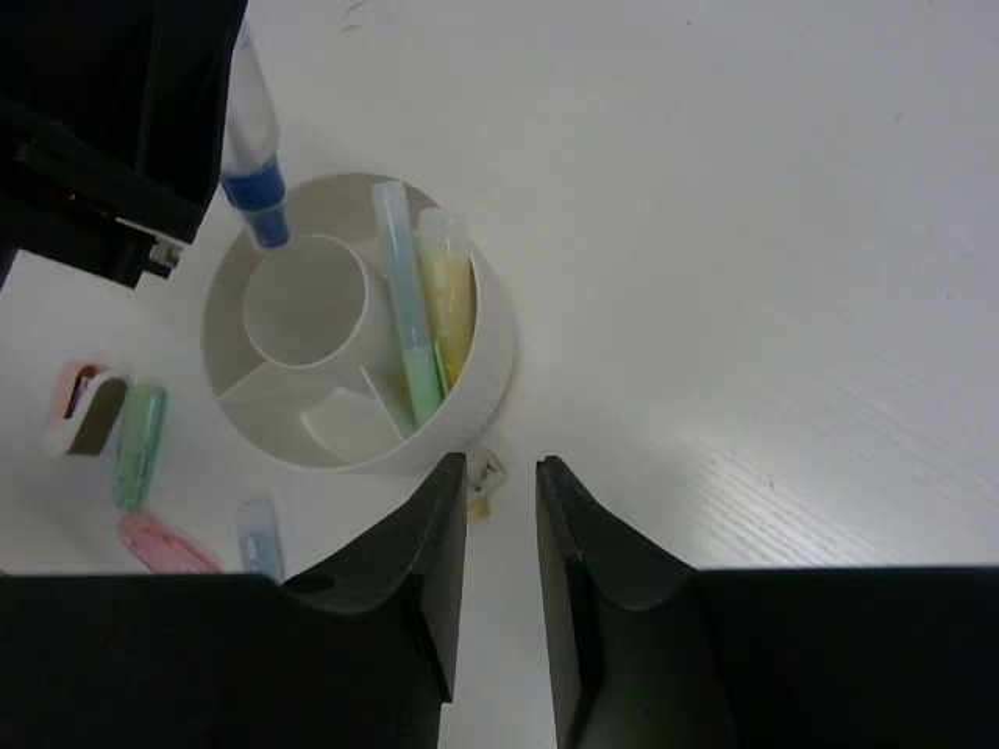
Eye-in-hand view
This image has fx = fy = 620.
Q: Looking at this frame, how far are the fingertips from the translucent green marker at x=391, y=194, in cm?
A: 15.7 centimetres.
